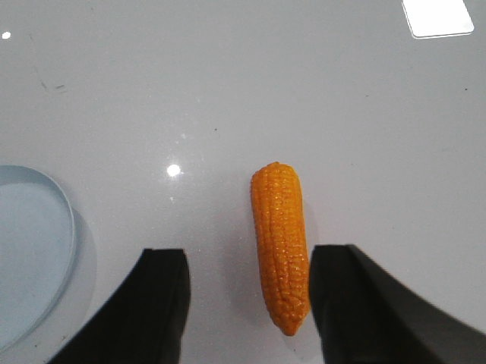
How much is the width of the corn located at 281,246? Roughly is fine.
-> 4 cm
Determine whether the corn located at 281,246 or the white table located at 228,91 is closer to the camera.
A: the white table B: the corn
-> B: the corn
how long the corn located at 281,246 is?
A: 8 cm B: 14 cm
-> B: 14 cm
